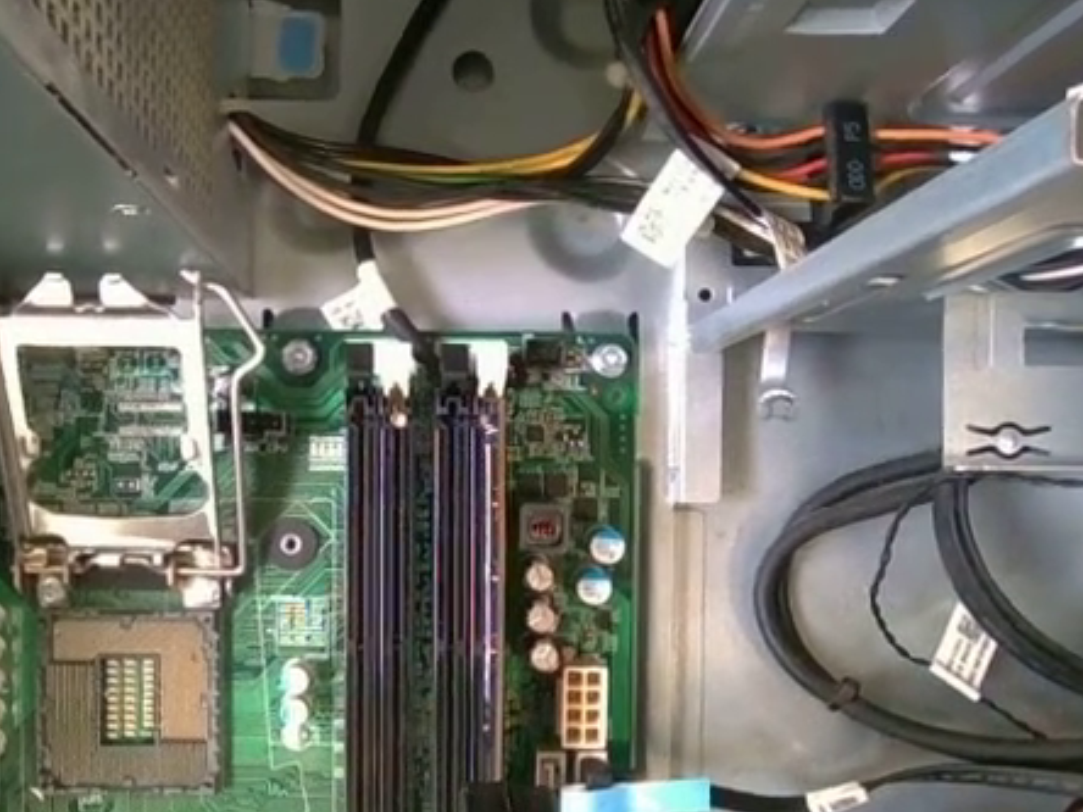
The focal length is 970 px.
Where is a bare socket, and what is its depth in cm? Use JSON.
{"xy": [125, 701], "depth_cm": 22.5}
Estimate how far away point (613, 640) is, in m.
0.228
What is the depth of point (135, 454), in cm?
22.4
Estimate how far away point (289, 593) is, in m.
0.226
